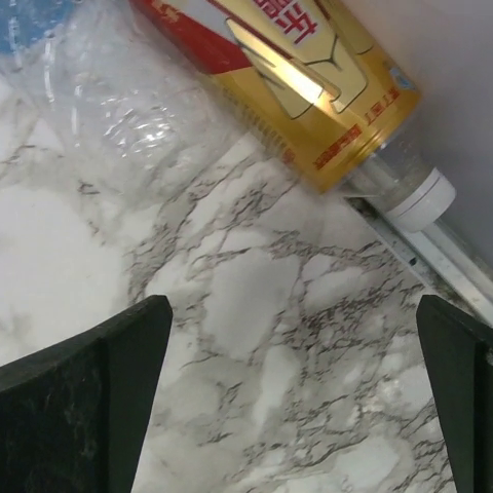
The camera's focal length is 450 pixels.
Looking at this photo, what's the depth of the bottle at (303, 72)?
(a) 6 centimeters
(b) 29 centimeters
(c) 11 centimeters
(d) 18 centimeters
(d) 18 centimeters
The white cap, length end to end? (Unit: centimetres) No need to be exact.
3 centimeters.
